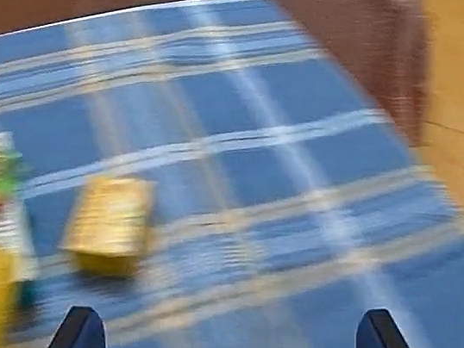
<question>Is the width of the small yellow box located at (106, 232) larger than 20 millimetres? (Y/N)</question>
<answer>Y</answer>
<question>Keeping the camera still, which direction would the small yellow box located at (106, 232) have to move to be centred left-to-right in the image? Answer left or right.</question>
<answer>right</answer>
